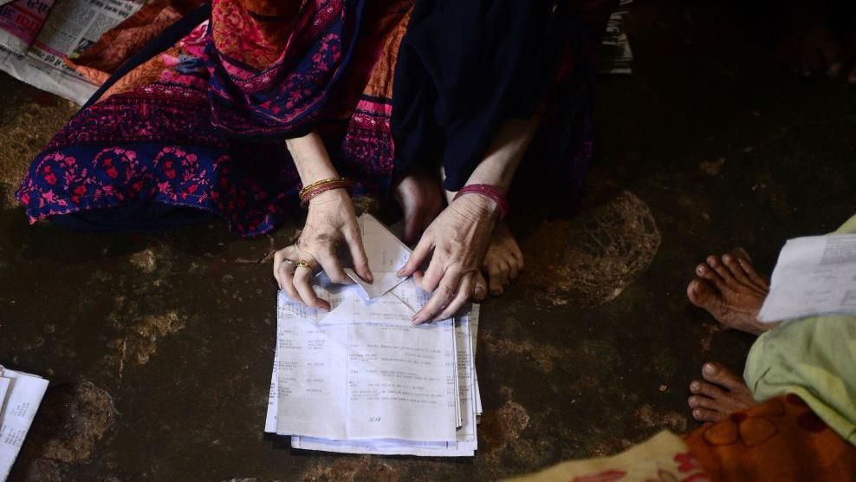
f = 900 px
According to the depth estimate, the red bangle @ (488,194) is 112.5cm from the camera.
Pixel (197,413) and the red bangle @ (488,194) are 45.4cm apart.
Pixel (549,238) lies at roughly 127.2cm from the camera.
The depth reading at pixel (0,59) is 133.4cm.
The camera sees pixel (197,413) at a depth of 111.8cm.
